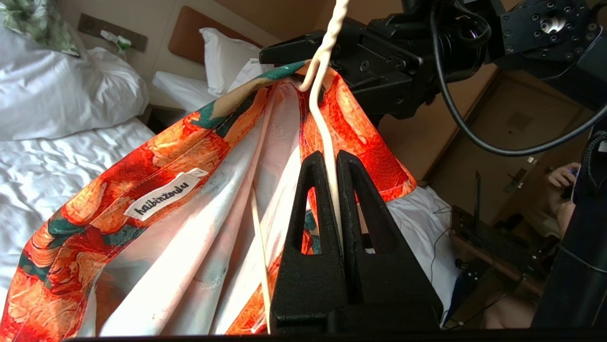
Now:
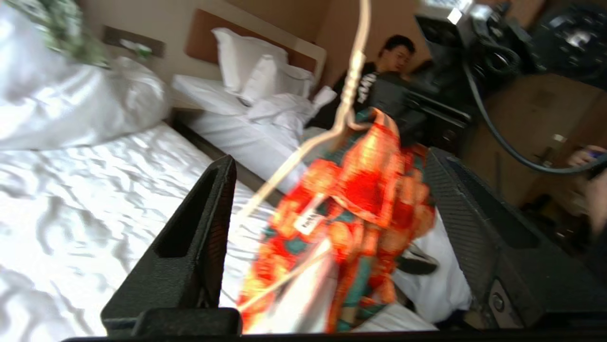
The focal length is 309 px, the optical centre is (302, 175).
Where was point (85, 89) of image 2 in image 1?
[47, 77]
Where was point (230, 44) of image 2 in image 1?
[216, 44]
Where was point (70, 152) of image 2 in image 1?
[25, 145]
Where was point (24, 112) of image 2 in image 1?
out of view
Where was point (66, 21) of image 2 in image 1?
[31, 2]
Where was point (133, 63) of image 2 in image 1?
[110, 55]
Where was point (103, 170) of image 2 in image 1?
[61, 167]
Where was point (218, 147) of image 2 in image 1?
hidden
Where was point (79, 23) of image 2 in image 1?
[46, 4]
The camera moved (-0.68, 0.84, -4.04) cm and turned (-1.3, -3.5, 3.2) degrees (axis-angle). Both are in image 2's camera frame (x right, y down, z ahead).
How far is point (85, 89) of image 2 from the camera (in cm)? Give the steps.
Same point in image 1: (47, 77)
Lens distortion: small
Corrected for the turn = (47, 77) rotated by (1.3, 3.5, -3.2) degrees = (71, 87)
Parallax in x = 71 - 85 = -14 px
Pixels from centre = 71 - 302 = -231 px
Depth = (focal length × move right - pixels from centre × move ahead) / parallax = (309 × (-0.68) - (-231) × (-4.04)) / (-14) = (-210.12 - 933.24) / (-14) = -1143.36 / (-14) = 81.7 cm
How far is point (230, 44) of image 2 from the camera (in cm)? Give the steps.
Same point in image 1: (216, 44)
Lens distortion: small
Corrected for the turn = (216, 44) rotated by (1.3, 3.5, -3.2) degrees = (228, 42)
Parallax in x = 228 - 230 = -2 px, too small to triangulate
Depth ≈ 219.0 cm
